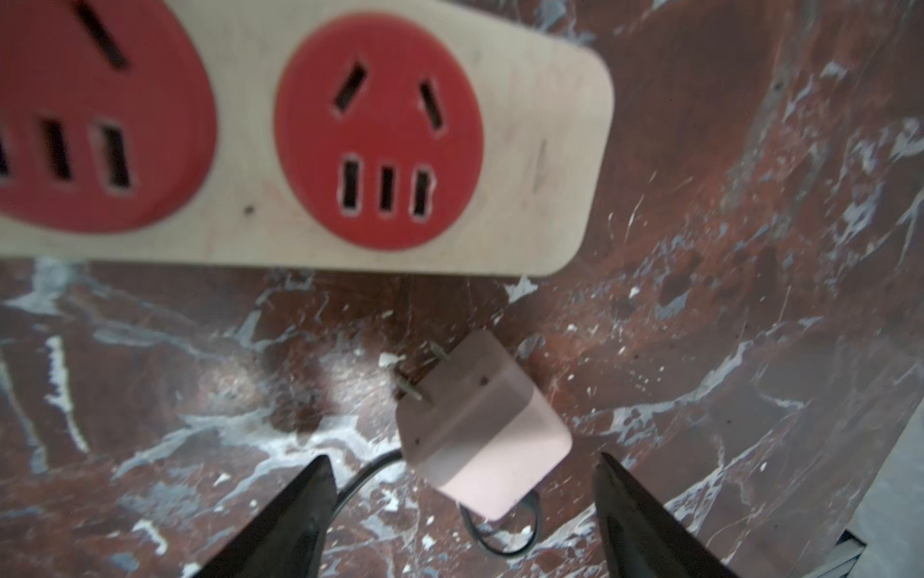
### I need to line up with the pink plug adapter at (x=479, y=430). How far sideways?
Right 0.6 centimetres

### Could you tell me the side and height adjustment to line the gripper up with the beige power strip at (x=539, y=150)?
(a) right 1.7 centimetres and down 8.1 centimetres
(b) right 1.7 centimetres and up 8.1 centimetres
(b) right 1.7 centimetres and up 8.1 centimetres

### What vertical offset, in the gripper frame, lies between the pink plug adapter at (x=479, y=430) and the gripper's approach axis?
Up 1.1 centimetres

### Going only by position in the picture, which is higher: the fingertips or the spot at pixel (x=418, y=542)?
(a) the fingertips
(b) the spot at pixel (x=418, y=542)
(a) the fingertips

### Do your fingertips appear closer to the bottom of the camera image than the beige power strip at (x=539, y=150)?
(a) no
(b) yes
(b) yes

